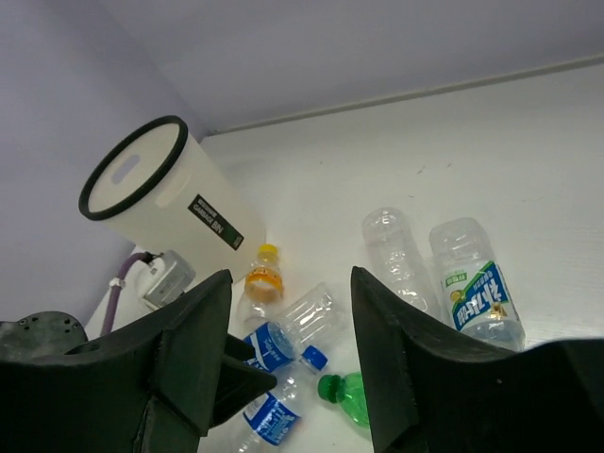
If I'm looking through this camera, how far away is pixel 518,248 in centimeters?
44.5 centimetres.
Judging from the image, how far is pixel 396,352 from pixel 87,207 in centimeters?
54.9 centimetres.
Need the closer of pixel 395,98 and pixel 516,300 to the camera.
Pixel 516,300.
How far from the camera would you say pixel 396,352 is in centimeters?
7.7 centimetres.
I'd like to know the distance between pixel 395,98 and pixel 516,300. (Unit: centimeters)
47.6 centimetres.
